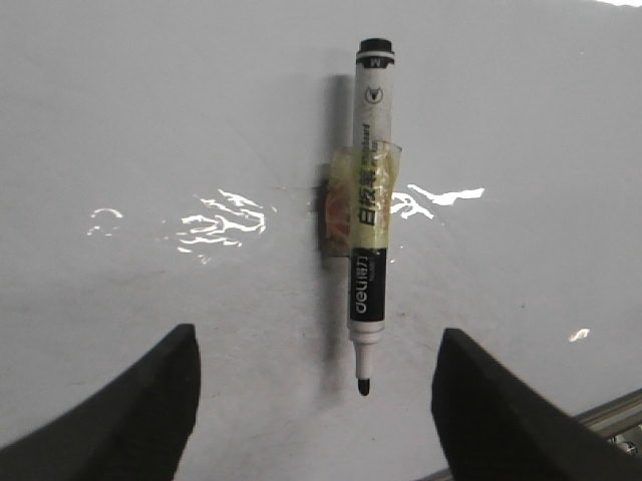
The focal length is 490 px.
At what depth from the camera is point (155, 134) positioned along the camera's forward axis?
0.178 metres

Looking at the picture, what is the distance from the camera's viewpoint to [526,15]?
0.258m

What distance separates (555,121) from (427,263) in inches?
4.40

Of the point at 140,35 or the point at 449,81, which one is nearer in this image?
the point at 140,35

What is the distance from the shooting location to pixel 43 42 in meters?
0.161

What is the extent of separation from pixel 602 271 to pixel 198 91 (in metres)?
0.251

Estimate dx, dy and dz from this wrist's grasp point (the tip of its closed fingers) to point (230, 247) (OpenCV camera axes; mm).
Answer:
(-35, -23, 76)

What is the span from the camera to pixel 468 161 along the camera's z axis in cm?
24.5

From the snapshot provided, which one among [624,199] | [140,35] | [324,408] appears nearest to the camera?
[140,35]

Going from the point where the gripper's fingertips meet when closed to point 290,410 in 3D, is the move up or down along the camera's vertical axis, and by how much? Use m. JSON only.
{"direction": "down", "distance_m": 0.047}

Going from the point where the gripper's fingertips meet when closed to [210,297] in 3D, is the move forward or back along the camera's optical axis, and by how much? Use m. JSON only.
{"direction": "forward", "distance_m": 0.073}

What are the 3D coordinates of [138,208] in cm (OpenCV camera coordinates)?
(-6.5, -0.4, 17.6)

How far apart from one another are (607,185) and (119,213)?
0.267 meters

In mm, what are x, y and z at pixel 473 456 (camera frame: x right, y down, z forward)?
(28, 44, 93)

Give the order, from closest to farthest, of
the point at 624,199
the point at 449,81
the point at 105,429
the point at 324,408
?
the point at 105,429 → the point at 324,408 → the point at 449,81 → the point at 624,199

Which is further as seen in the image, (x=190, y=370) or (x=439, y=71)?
(x=439, y=71)

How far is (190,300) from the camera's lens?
186mm

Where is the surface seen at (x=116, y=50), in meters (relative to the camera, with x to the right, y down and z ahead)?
(-0.070, -0.058, 0.171)

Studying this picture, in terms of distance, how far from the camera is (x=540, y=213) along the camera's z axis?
270mm

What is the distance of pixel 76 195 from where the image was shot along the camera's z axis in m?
0.167

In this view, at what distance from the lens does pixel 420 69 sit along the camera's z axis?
230mm

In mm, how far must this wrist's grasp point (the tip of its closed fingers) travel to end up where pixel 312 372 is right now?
101

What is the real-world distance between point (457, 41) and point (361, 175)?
10.0 centimetres

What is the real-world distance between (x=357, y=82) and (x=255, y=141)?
46mm

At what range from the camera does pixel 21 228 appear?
0.527ft

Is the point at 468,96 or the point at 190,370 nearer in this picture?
the point at 190,370
